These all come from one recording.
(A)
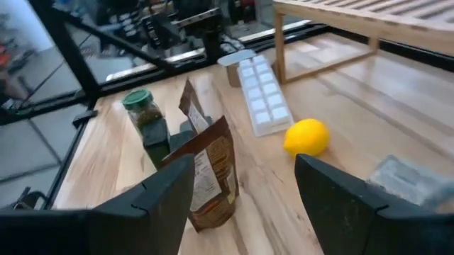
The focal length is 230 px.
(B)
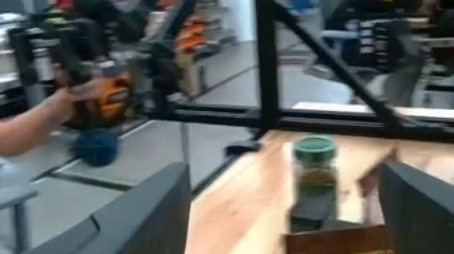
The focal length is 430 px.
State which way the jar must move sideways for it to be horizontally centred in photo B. Left
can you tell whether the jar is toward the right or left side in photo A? Left
